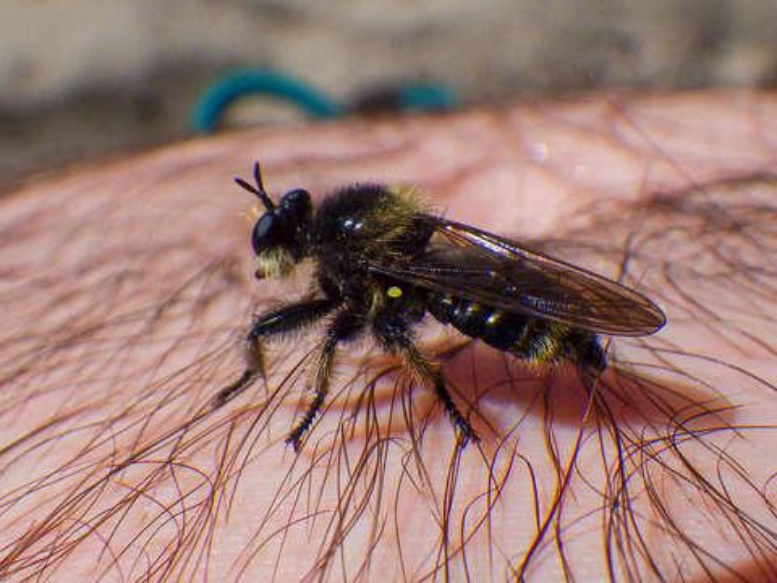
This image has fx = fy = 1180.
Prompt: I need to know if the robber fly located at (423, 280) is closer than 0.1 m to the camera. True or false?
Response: true

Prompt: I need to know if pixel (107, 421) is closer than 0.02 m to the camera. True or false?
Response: false

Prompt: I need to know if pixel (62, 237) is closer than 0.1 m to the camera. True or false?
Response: true

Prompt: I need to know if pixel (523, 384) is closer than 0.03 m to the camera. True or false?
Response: false

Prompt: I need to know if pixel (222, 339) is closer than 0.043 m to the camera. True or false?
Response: false

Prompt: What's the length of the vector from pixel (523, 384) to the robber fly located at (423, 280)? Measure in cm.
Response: roughly 0.6 cm

